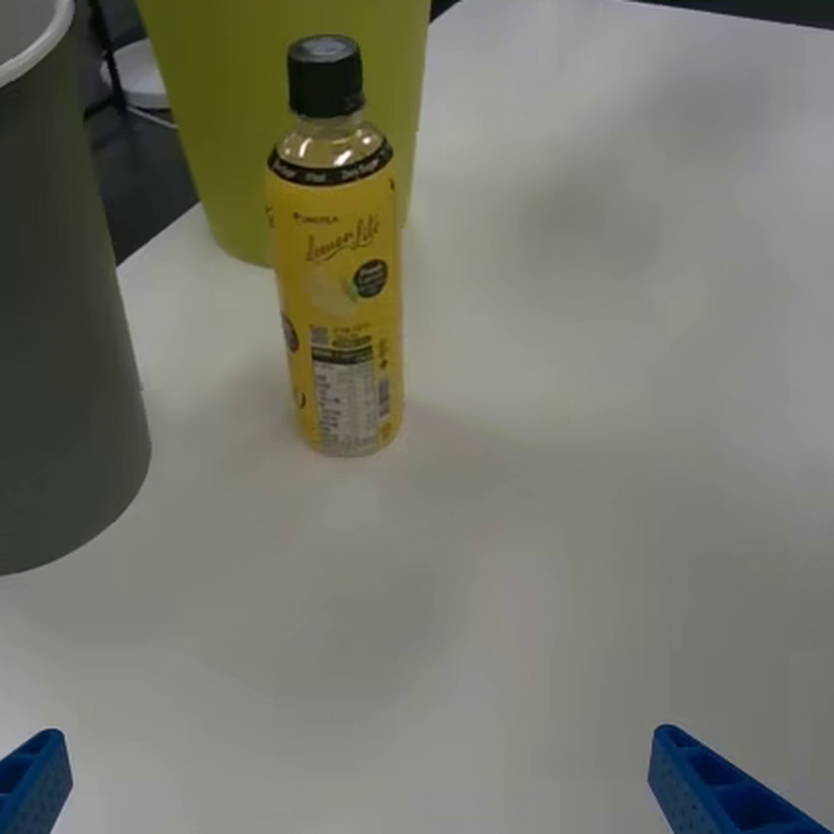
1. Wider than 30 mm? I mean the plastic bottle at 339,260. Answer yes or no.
Yes
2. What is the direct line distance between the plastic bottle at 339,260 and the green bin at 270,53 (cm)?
18.3 cm
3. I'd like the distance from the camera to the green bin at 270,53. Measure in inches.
17.6 in
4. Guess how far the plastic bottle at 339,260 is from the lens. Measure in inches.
13.9 in
